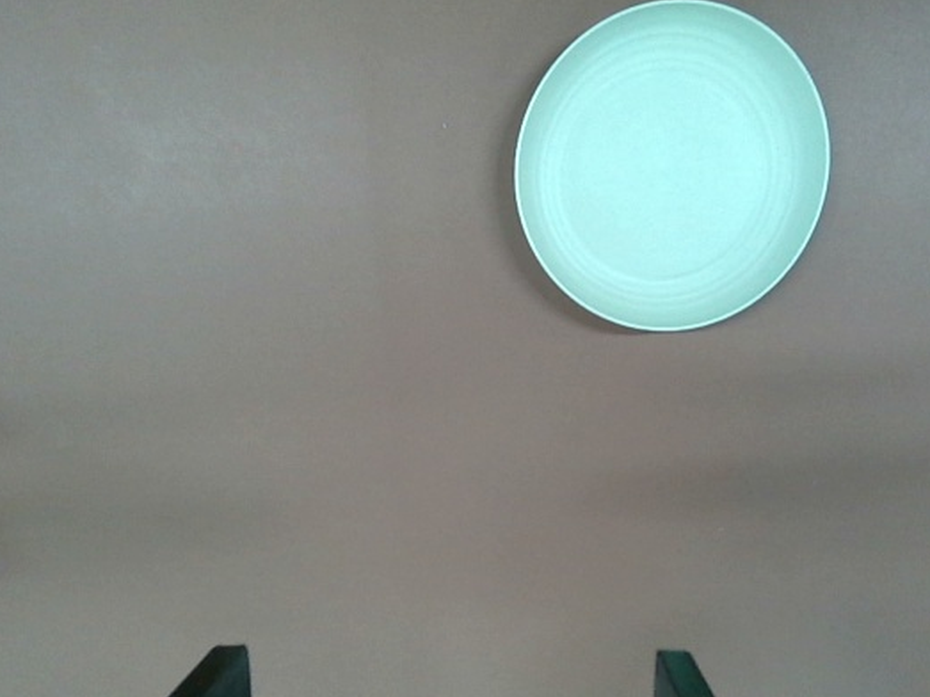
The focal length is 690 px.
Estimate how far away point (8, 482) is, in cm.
57.7
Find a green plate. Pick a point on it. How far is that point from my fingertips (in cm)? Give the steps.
Where the fingertips would meet: pixel (458, 665), depth ≈ 16.4 cm
Green plate: pixel (673, 160), depth ≈ 51.0 cm
Ahead = object depth - fingertip depth = 51.0 - 16.4 = 34.6 cm
Right of the fingertips ≈ 13.6 cm
Down from the fingertips ≈ -24.9 cm
Distance = √(ahead² + right² + down²) = √(34.6² + 13.6² + (-24.9)²) = 44.7 cm
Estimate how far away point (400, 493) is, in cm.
58.0
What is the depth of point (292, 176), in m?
0.51
